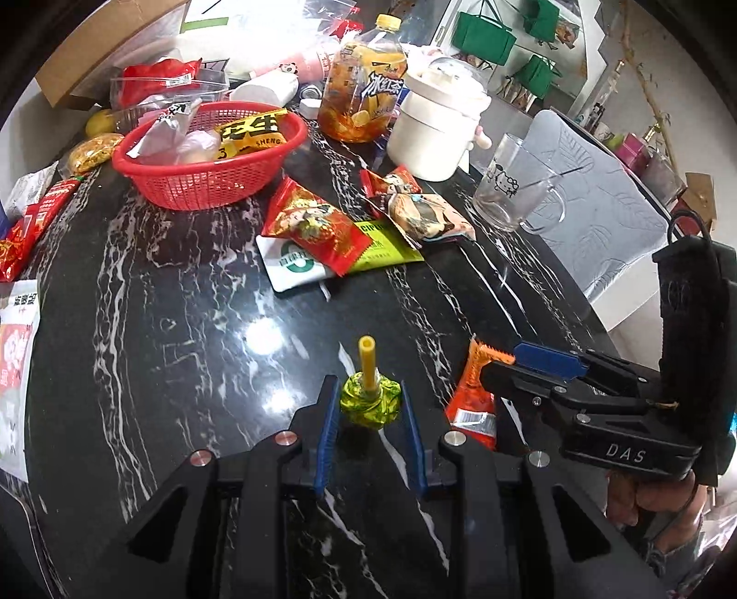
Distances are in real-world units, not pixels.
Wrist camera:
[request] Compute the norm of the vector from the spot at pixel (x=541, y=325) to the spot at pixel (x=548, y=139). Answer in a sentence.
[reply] The real-world distance between the spot at pixel (x=541, y=325) and the spot at pixel (x=548, y=139) is approximately 58.1 centimeters.
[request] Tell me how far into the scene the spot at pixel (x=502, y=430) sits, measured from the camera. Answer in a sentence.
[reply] The depth of the spot at pixel (x=502, y=430) is 16.6 centimeters.
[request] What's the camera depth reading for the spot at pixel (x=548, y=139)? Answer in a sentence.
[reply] The photo places the spot at pixel (x=548, y=139) at a depth of 49.7 centimeters.
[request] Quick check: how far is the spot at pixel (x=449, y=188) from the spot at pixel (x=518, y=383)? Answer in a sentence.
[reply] Going straight from the spot at pixel (x=449, y=188) to the spot at pixel (x=518, y=383) covers 29.8 centimeters.
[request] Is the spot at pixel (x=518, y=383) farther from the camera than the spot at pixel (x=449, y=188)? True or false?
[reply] False.
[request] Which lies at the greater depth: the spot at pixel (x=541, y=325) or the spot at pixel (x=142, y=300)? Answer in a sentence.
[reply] Of the spot at pixel (x=541, y=325) and the spot at pixel (x=142, y=300), the one sitting further away is the spot at pixel (x=541, y=325).
